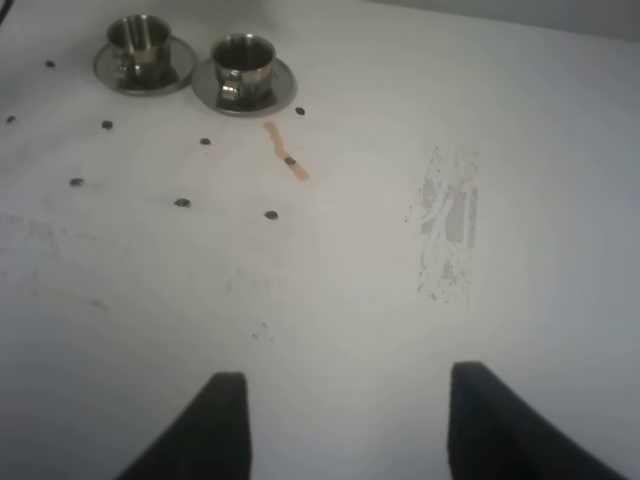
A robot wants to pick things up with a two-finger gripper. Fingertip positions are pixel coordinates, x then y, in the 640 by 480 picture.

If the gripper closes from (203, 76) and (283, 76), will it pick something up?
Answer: Yes

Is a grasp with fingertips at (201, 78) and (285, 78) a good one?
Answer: Yes

